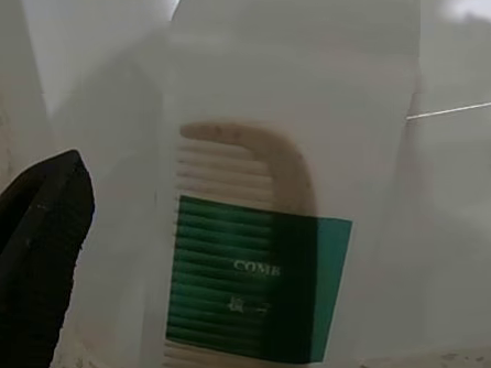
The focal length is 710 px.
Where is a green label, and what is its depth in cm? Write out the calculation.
Pixel: (255, 270)
Edges: (173, 270), (336, 294)
Size in the image = √((336 - 173)² + (294 - 270)²) = 165 px
True size ≈ 2.8 cm
Distance = focal length · true size / size in the image = 710 · 2.8 / 165 = 12.0 cm
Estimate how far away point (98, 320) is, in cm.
14.9
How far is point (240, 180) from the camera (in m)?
0.116
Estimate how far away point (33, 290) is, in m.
0.098
